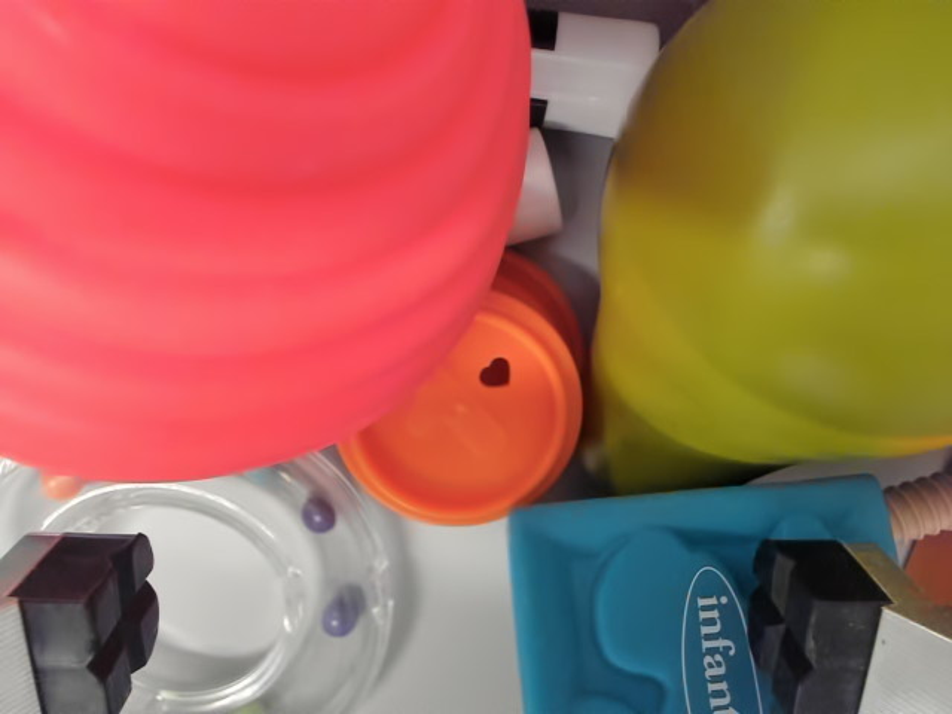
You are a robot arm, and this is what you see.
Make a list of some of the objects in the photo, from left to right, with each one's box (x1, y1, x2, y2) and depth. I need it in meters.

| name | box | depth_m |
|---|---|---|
| orange plastic cup | [339, 253, 583, 525] | 0.118 |
| white plastic cylinder | [509, 129, 562, 244] | 0.124 |
| white plastic cylinder | [533, 13, 660, 140] | 0.114 |
| beige ribbed tube | [885, 473, 952, 540] | 0.130 |

